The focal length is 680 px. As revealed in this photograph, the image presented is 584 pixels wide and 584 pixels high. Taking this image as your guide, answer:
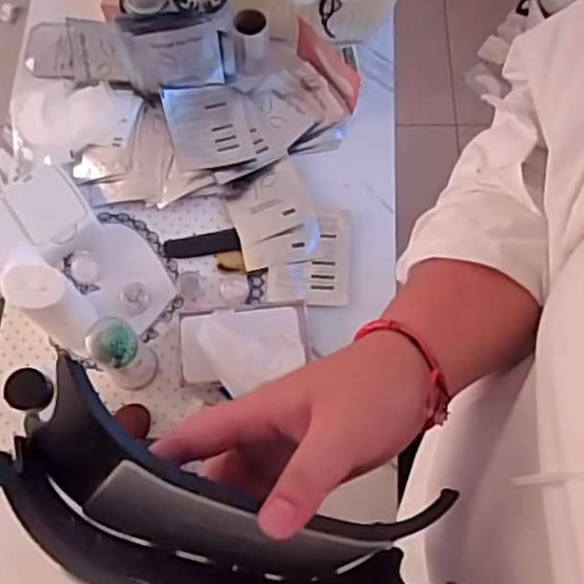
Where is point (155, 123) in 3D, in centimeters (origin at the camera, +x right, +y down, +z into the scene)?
(-15.1, -18.7, 75.0)

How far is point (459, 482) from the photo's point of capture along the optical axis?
39.6cm

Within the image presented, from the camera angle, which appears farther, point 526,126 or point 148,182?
point 148,182

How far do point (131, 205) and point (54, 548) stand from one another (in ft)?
1.639

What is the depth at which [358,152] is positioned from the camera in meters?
0.764

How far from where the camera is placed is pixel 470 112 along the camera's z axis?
1.651 m

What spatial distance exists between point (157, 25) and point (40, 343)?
34.4 centimetres

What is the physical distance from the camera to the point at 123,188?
73.6 cm

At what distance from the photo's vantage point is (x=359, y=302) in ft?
2.306

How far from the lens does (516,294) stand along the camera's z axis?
1.248 ft

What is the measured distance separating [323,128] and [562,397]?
52.5 cm

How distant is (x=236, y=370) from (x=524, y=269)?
0.321 m

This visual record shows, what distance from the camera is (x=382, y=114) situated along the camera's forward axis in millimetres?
792

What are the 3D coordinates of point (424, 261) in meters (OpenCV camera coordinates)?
(0.077, -0.018, 0.401)

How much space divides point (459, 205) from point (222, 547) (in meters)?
0.241

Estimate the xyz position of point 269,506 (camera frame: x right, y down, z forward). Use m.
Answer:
(-0.010, 0.096, 0.308)

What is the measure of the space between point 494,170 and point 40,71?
0.590 m

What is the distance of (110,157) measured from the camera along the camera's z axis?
0.741 meters

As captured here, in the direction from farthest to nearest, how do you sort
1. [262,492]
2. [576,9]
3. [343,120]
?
[343,120]
[576,9]
[262,492]

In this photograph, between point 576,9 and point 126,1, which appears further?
point 126,1

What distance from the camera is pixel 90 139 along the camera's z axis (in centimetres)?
74.8

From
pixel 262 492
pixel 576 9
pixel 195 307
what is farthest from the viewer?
pixel 195 307

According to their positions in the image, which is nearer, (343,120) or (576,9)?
(576,9)
